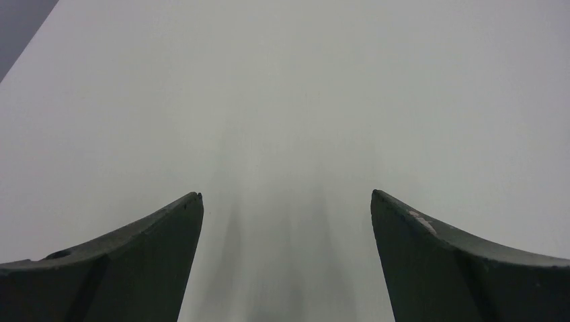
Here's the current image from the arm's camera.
Q1. Which is nearer to the camera, would you say: the spot at <238, 149> or the spot at <184, 267>?
A1. The spot at <184, 267>.

Q2. For this photo, is the spot at <257, 74> or the spot at <417, 264> closer to the camera?
A2. The spot at <417, 264>.

Q3. Distance of the spot at <97, 102> from the lens?
A3. Roughly 25.3 cm.

Q4. How much is the distance from the spot at <6, 200> to the spot at <238, 149>?
A4. Roughly 17.1 cm.

Q5. Would you say the spot at <6, 200> lies more than 9 cm from where the camera is?
A5. Yes.

Q6. Distance of the spot at <211, 139> from the lens?
A6. Roughly 23.6 cm.

